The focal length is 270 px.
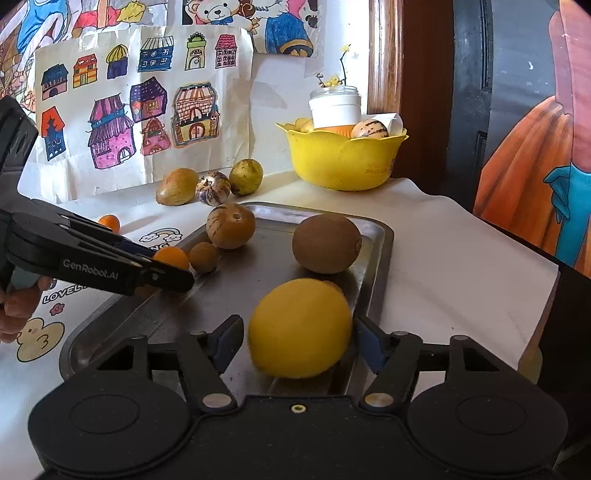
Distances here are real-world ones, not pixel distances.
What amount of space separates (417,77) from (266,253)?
46.0 cm

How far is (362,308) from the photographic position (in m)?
0.20

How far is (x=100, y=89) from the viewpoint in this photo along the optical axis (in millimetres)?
272

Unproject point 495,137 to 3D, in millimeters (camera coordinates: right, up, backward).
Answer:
(443, 265, -463)

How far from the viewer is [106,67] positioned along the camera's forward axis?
0.845 feet

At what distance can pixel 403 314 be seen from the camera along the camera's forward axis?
20.4 centimetres

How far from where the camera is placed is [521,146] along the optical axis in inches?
16.58

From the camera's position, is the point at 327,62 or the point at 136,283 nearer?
the point at 136,283

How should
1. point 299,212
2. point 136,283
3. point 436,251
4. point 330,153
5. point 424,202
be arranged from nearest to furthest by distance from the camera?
point 136,283 < point 436,251 < point 299,212 < point 330,153 < point 424,202

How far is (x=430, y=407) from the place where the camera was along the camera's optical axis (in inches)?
2.00

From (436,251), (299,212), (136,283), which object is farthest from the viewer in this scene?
(299,212)

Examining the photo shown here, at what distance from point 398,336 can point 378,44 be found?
20.91 inches

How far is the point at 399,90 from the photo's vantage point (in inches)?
16.36

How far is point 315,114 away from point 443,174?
0.40m

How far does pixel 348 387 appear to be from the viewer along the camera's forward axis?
139mm

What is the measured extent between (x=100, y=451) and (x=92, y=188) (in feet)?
1.41

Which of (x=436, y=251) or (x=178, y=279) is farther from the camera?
(x=436, y=251)

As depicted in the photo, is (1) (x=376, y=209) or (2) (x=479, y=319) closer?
(2) (x=479, y=319)

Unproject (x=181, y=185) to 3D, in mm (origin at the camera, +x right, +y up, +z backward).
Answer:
(-170, 102, -370)

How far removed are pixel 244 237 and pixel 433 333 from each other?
0.19 m

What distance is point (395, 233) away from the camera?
1.038ft

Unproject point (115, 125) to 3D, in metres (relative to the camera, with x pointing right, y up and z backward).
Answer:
(-0.276, 0.196, -0.316)

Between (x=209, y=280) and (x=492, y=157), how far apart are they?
2.072 feet
